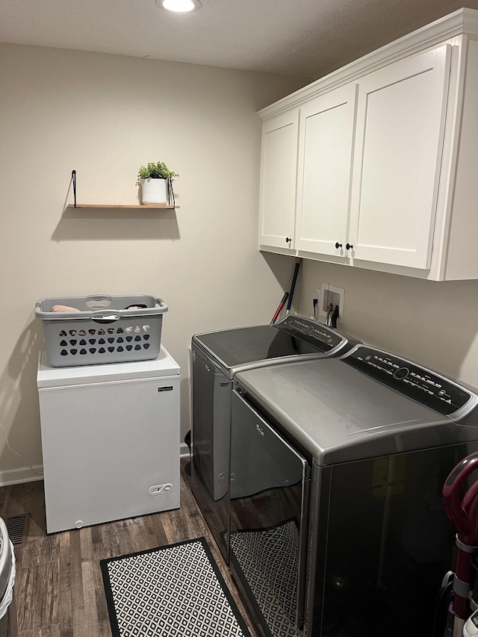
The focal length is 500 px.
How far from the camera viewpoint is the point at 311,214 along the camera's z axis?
96.0 inches

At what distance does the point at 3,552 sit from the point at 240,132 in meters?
2.48

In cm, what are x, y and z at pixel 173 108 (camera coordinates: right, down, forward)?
(-36, -117, 280)

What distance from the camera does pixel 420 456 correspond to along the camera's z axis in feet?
5.08

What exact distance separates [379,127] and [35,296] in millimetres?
1938

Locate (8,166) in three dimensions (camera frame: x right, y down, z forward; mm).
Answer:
(-1182, -782, 2580)

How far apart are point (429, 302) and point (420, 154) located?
65 cm

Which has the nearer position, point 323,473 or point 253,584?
point 323,473

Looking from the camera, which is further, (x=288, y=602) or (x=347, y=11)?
(x=347, y=11)

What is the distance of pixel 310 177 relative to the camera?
243 cm

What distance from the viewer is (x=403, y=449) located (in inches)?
59.9

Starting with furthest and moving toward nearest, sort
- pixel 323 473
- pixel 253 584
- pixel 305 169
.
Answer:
1. pixel 305 169
2. pixel 253 584
3. pixel 323 473

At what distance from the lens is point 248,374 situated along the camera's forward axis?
2.07 m

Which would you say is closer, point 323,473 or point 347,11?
point 323,473

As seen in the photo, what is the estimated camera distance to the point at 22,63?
2.51 metres

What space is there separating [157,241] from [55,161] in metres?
0.68

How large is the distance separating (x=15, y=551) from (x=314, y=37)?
275 cm

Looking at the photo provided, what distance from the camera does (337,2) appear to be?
75.9 inches

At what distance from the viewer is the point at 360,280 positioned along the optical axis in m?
2.58

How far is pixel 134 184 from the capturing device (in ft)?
9.18

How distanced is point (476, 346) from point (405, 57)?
1055 mm

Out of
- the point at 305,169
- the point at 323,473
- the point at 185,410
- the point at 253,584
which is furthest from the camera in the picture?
the point at 185,410

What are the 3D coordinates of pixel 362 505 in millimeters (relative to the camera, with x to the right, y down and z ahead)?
(373, 565, 1516)
